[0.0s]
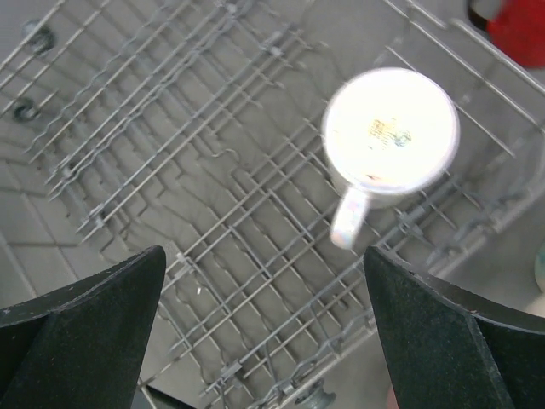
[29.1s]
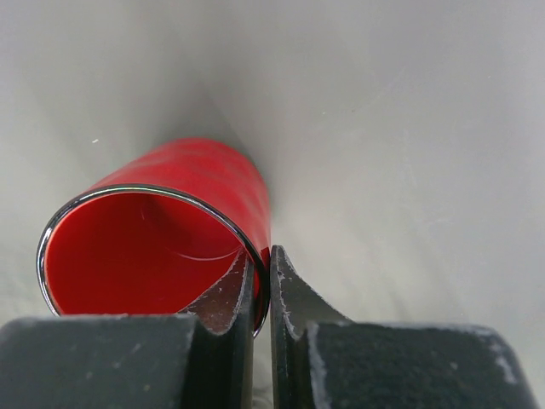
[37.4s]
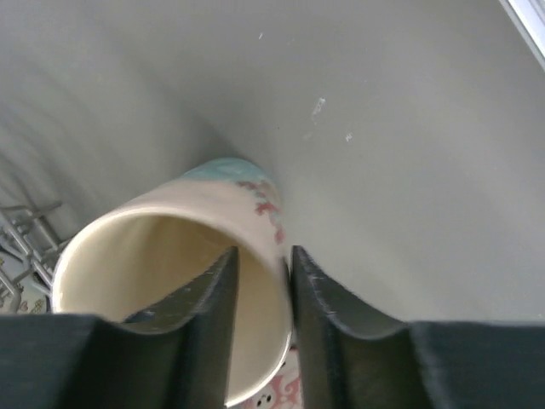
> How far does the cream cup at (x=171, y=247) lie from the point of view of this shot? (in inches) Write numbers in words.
eight inches
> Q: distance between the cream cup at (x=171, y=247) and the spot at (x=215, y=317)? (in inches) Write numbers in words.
five inches
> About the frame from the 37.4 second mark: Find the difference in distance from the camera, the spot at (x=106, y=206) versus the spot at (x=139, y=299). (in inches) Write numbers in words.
four inches
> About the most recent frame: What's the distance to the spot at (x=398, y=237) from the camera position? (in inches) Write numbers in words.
ten inches
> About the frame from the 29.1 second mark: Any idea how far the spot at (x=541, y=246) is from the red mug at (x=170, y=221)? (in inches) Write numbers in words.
nine inches
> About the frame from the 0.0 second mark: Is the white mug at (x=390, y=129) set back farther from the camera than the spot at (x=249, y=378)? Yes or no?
no
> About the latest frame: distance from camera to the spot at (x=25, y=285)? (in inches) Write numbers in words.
ten inches
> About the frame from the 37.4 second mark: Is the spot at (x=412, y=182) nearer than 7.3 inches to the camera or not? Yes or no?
no
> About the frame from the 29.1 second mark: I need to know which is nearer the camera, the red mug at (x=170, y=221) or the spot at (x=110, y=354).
the spot at (x=110, y=354)
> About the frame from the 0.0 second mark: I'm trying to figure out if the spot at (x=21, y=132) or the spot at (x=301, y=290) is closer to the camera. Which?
the spot at (x=301, y=290)
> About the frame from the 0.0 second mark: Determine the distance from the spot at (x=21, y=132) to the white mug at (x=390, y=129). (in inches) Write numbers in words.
nineteen inches
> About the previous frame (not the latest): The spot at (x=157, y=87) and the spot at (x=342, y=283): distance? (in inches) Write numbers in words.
seven inches
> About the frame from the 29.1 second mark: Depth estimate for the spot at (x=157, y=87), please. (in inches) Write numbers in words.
seven inches
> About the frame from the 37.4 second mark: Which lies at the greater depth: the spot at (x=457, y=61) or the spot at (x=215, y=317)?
the spot at (x=457, y=61)
